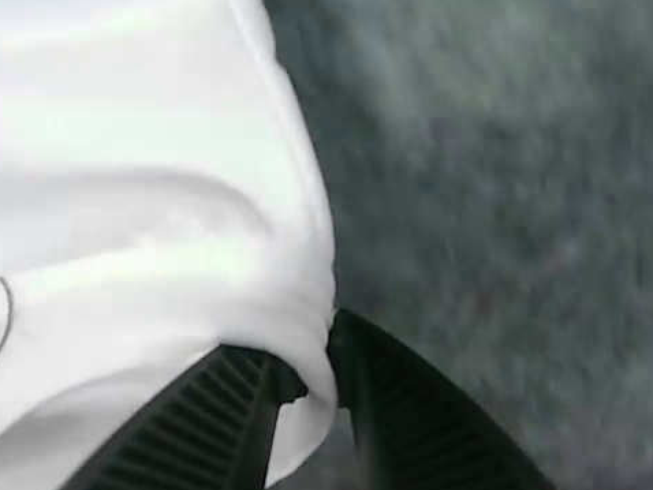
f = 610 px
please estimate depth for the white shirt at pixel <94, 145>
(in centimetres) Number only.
12
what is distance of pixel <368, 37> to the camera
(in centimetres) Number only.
12
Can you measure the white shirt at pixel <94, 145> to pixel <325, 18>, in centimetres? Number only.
5
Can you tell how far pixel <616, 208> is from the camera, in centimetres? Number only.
13
